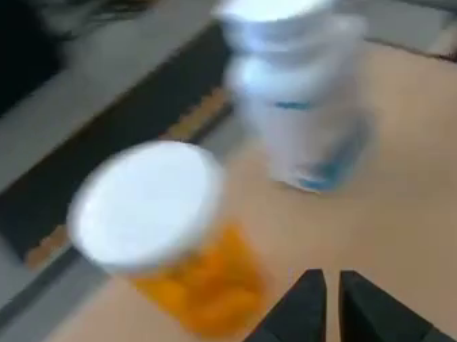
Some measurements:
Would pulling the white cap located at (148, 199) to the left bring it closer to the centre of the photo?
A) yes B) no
B) no

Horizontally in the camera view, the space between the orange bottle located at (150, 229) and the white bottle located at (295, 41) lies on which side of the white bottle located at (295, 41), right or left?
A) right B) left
B) left

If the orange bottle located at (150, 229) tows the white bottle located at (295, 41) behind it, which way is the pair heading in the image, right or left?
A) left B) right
A) left

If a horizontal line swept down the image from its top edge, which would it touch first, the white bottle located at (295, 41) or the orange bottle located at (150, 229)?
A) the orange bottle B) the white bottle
B) the white bottle

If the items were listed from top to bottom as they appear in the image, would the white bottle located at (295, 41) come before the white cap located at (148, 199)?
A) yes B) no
A) yes

